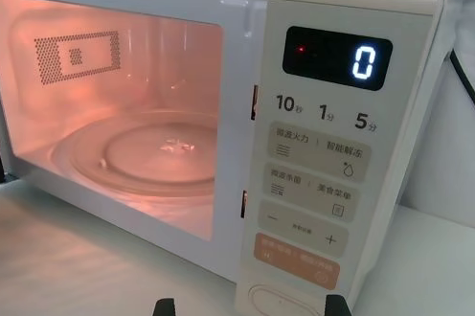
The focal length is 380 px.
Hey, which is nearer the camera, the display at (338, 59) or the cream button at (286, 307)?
The display.
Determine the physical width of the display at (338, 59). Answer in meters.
~0.023 m.
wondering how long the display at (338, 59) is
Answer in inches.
~2.1 in.
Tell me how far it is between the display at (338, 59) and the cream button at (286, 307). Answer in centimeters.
~17.2 cm.
